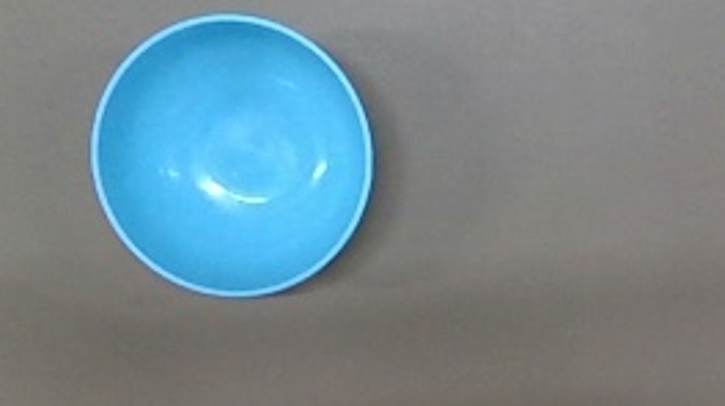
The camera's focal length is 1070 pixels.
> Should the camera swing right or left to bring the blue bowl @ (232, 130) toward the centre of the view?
left
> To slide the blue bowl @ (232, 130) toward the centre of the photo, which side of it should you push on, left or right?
left
